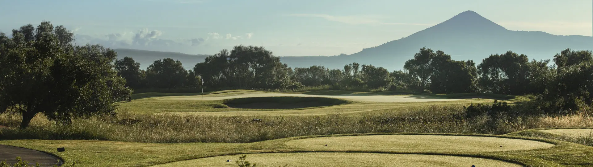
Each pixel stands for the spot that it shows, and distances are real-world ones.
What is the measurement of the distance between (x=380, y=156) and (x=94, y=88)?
14590 mm

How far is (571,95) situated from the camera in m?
24.1

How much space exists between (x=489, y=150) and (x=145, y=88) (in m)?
60.9

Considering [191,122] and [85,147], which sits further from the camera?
[191,122]

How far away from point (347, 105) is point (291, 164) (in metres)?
25.0

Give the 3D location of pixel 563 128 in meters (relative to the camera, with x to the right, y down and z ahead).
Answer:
(9.44, 1.60, 15.23)

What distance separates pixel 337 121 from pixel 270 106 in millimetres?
18385

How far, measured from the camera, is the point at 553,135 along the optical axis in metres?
13.2

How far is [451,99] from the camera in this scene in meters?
39.5

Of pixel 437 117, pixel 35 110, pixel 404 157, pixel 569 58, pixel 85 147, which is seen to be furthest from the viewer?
pixel 569 58

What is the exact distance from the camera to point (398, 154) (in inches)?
377

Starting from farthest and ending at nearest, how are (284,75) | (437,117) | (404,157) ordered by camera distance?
(284,75) > (437,117) > (404,157)

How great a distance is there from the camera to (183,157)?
31.5 ft

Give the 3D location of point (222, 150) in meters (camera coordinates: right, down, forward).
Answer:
(-1.90, 1.73, 11.05)

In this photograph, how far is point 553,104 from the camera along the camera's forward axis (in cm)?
2338

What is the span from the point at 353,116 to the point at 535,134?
31.6ft

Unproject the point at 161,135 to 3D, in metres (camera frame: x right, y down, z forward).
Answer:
(-5.27, 2.03, 16.83)

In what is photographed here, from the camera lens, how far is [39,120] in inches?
766

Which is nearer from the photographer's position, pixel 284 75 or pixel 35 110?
pixel 35 110

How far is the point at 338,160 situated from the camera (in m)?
8.66

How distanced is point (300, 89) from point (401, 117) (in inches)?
1667

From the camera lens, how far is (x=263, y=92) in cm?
5078

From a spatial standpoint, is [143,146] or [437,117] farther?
[437,117]
